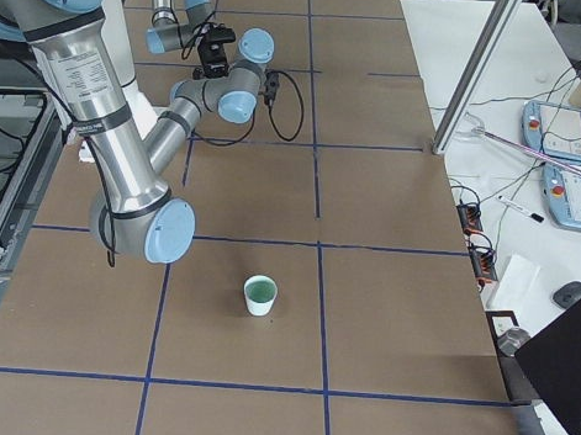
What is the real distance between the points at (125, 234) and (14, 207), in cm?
179.4
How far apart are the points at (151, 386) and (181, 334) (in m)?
0.139
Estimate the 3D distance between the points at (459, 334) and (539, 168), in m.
0.832
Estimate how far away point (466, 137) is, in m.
1.640
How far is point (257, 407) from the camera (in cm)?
98.8
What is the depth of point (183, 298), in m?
1.142
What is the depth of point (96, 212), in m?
0.857
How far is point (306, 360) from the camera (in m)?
1.051
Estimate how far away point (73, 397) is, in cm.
100.1
